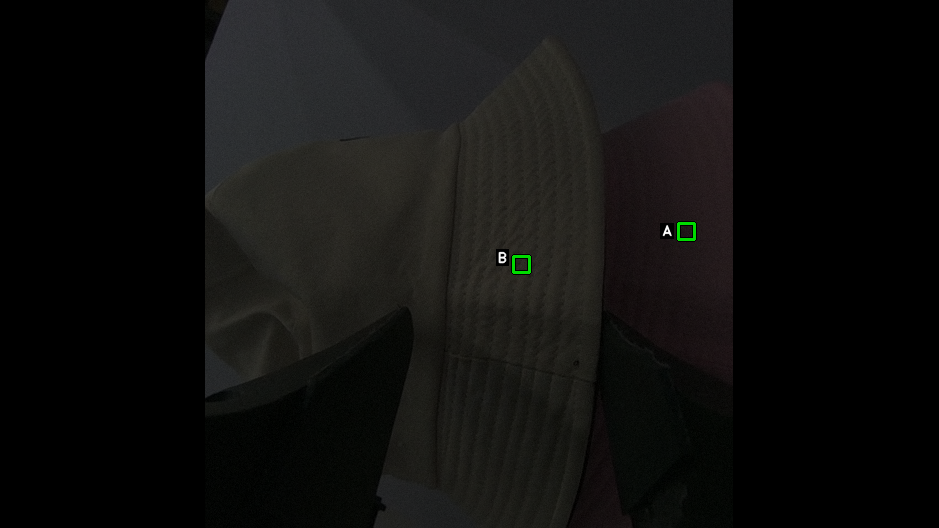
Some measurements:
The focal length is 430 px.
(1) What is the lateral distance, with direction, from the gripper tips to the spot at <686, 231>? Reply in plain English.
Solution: Best guess: 7.0 cm right.
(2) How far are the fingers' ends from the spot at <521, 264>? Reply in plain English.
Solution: Around 2.0 cm to the spot at <521, 264>.
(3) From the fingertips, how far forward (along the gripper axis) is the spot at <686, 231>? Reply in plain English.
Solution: 3.6 cm ahead.
